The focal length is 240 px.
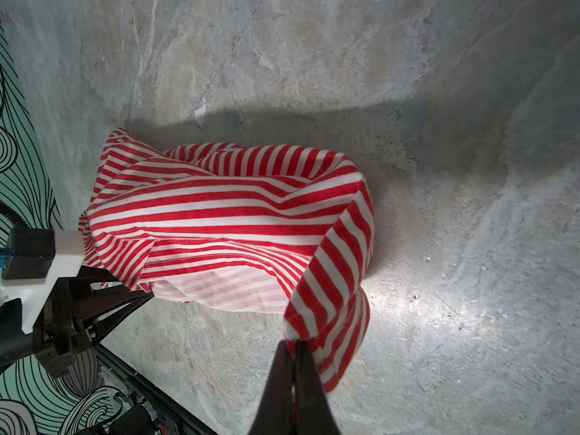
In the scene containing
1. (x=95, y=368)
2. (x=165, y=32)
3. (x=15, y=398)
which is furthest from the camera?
(x=95, y=368)

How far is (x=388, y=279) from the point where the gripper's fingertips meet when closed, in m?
0.09

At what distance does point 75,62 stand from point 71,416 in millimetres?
764

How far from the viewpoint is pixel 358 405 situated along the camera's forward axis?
0.20 metres

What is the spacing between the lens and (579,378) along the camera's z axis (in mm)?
119

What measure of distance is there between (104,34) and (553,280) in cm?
44.9

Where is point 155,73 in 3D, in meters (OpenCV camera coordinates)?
(-0.138, -0.139, 0.250)

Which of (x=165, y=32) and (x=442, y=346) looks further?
(x=165, y=32)

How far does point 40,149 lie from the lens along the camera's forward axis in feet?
1.87

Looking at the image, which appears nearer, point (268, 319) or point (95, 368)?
point (268, 319)

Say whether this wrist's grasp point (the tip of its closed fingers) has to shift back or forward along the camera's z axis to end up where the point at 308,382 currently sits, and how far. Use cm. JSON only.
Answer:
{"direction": "back", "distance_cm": 2.5}

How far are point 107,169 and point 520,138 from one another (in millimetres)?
341

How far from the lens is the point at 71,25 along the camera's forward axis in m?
0.33

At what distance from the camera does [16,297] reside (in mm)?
216

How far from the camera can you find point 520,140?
11.1cm

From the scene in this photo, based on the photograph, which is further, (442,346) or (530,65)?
(442,346)

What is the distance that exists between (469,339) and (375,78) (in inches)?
5.98

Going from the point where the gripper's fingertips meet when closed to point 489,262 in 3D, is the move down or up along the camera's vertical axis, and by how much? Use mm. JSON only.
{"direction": "up", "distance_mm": 27}

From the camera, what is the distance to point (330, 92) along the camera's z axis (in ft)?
0.51

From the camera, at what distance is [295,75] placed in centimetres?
16.5

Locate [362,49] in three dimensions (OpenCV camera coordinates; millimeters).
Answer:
(42, -91, 139)

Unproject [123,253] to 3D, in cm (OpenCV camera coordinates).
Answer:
(-16.5, 3.3, 24.4)

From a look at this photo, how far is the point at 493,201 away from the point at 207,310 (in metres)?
0.29

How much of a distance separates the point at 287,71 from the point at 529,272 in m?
0.18

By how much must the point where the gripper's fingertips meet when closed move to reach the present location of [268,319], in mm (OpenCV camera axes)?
(-20, 43, 143)

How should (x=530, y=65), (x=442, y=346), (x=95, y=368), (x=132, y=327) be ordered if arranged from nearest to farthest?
(x=530, y=65) < (x=442, y=346) < (x=132, y=327) < (x=95, y=368)

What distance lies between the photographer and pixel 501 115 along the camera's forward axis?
11.3 centimetres
